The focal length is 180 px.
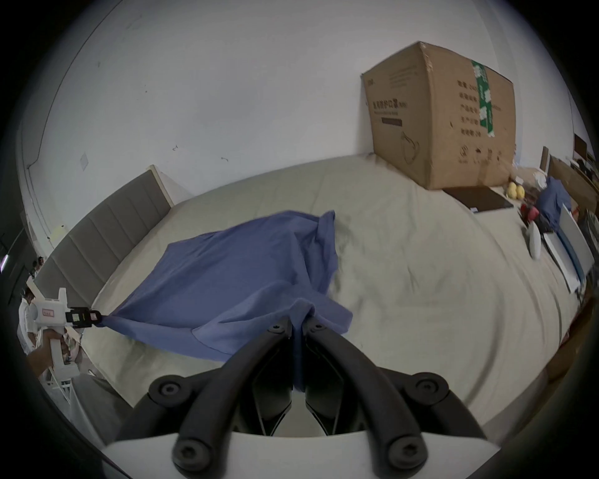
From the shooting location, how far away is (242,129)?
883 mm

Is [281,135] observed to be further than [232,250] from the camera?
Yes

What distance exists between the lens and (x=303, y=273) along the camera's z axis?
0.955ft

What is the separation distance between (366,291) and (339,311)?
0.063 metres

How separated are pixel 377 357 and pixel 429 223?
0.335 m

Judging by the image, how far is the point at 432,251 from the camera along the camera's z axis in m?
0.291

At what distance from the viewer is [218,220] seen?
63.0cm

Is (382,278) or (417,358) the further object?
(382,278)

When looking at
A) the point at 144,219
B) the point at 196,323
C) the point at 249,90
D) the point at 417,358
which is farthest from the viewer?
the point at 144,219

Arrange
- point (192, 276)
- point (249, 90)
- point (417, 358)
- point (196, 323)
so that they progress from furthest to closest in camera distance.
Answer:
point (249, 90), point (192, 276), point (196, 323), point (417, 358)

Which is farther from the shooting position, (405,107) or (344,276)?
(405,107)

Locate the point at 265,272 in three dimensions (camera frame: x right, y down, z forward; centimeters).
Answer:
(-6.2, 6.0, 31.9)

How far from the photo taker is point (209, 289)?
320 mm

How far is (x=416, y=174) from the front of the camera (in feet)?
1.731

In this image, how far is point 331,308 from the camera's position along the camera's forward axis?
0.793ft

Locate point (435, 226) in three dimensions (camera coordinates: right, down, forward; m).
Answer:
(0.321, -0.031, 0.341)

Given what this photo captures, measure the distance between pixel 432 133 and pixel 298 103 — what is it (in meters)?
0.735

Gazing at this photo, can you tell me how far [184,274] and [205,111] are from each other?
1002 millimetres

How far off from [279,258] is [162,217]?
3.914ft

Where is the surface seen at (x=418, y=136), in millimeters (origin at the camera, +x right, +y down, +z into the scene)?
(398, -347, 441)

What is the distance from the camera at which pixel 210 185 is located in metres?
1.096

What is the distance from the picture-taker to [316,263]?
313 millimetres

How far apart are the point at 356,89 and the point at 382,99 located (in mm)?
248
